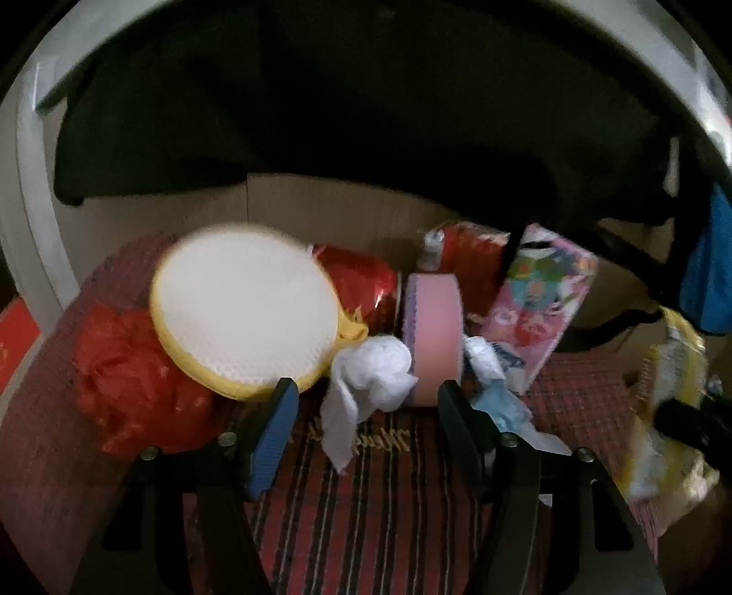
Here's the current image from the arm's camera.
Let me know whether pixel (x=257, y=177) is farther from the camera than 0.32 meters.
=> Nope
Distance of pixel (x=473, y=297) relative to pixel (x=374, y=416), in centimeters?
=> 11.3 centimeters
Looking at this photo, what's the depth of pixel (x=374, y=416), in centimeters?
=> 16.5 centimeters
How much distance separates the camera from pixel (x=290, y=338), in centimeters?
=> 13.1 centimeters
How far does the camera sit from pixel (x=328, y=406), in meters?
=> 0.137 meters
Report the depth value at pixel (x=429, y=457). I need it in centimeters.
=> 14.7 centimeters
